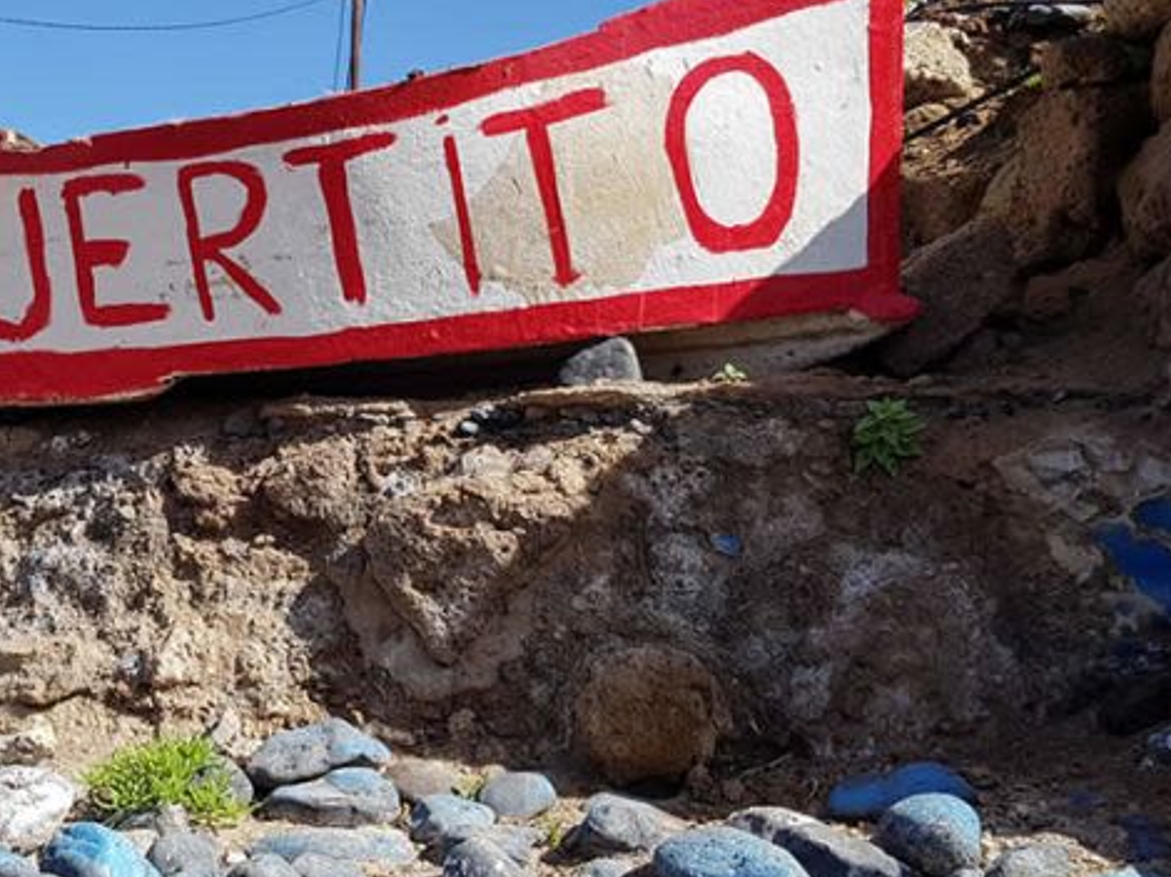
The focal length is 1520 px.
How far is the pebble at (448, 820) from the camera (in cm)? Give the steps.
Endpoints: (409, 820), (496, 820)
True span: about 18.2 cm
Span in pixels = 496 - 409 = 87 px
Distance from the camera = focal length * true span / span in pixels = 1520 * 18.2 / 87 = 318.0 cm
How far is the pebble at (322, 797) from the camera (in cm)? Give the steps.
Endpoints: (261, 801), (400, 800)
True span: about 30.2 cm
Span in pixels = sqrt((400 - 261)^2 + (801 - 800)^2) = 139 px
Distance from the camera = focal length * true span / span in pixels = 1520 * 30.2 / 139 = 330.2 cm
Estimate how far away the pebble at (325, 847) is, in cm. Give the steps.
Endpoints: (252, 844), (416, 853)
True span: about 33.1 cm
Span in pixels = sqrt((416 - 252)^2 + (853 - 844)^2) = 164 px
Distance from the camera = focal length * true span / span in pixels = 1520 * 33.1 / 164 = 306.8 cm
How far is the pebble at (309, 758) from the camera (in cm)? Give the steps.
Endpoints: (245, 770), (383, 742)
True span: about 32.7 cm
Span in pixels = sqrt((383 - 245)^2 + (770 - 742)^2) = 141 px
Distance from the camera = focal length * true span / span in pixels = 1520 * 32.7 / 141 = 352.5 cm
